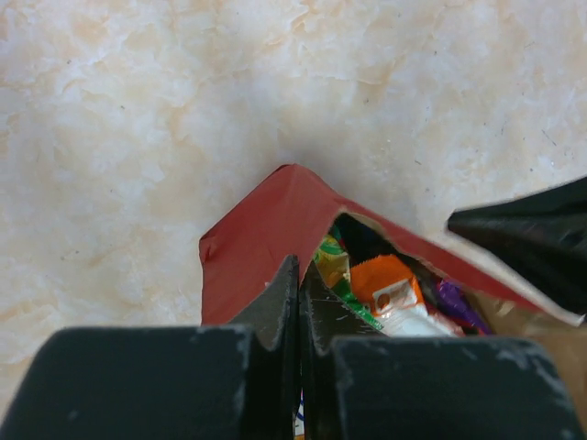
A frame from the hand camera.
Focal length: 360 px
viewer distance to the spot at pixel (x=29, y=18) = 30.8 centimeters.
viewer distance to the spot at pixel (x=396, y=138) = 36.4 centimeters.
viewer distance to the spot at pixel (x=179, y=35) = 32.5 centimeters.
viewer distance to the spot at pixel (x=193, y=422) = 2.9 centimeters.
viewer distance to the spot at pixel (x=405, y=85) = 35.8 centimeters.
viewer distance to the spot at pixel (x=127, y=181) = 33.6 centimeters.
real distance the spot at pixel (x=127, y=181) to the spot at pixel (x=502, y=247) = 31.1 centimeters.
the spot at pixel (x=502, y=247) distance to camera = 19.6 centimeters.
